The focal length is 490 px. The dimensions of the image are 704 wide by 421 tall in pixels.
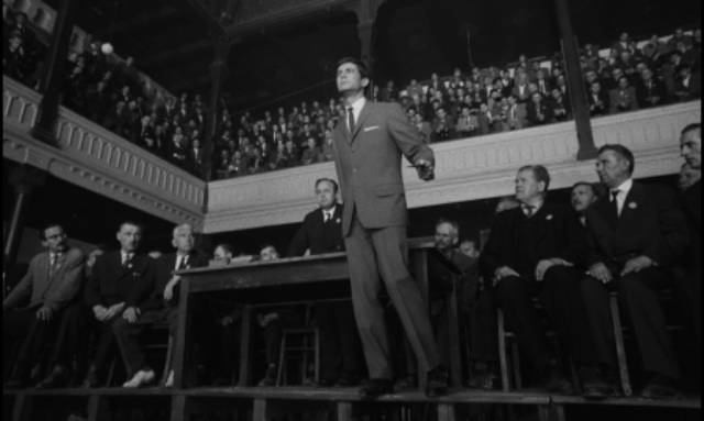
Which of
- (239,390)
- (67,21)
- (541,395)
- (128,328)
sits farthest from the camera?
(67,21)

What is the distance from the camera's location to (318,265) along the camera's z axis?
7.86ft

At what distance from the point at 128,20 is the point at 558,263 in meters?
9.87

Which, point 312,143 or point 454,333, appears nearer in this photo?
point 454,333

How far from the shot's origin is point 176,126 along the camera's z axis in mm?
8727

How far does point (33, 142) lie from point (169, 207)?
2329mm

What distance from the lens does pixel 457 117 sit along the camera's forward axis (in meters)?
7.90

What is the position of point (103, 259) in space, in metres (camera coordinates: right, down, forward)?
(-1.89, 0.38, 3.77)

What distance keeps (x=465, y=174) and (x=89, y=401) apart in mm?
5861

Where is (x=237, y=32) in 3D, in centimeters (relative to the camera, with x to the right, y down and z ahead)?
(-226, -351, 970)

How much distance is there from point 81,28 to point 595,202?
34.5 ft

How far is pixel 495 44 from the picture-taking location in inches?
395

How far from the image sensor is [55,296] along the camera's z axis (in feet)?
11.7

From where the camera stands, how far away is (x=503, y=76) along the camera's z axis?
8062 mm

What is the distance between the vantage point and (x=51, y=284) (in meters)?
3.77

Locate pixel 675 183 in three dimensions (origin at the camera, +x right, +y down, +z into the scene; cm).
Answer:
(462, -39, 704)

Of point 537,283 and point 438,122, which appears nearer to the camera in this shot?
point 537,283

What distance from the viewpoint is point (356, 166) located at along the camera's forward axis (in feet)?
7.41

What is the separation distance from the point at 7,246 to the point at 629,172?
658 centimetres

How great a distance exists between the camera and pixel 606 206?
2514mm

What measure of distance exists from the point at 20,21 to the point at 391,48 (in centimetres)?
639

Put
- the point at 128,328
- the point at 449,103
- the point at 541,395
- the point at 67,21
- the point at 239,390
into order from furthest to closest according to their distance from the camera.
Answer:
the point at 449,103 > the point at 67,21 > the point at 128,328 > the point at 239,390 > the point at 541,395

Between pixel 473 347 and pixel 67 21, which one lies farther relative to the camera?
pixel 67 21
